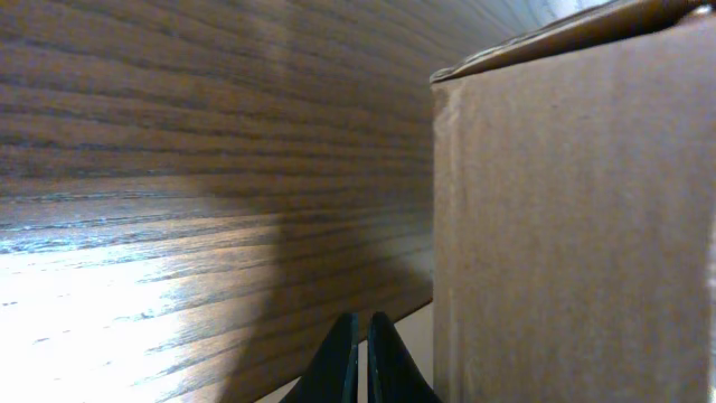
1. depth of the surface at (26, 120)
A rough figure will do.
The range from the camera to the surface at (26, 120) is 68 mm.
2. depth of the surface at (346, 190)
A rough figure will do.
The range from the camera to the surface at (346, 190) is 145 mm.
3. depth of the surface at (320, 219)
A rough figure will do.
The range from the camera to the surface at (320, 219) is 140 mm.
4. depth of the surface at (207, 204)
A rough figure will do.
The range from the camera to the surface at (207, 204) is 102 mm.
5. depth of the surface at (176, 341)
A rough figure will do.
The range from the camera to the surface at (176, 341) is 110 mm.
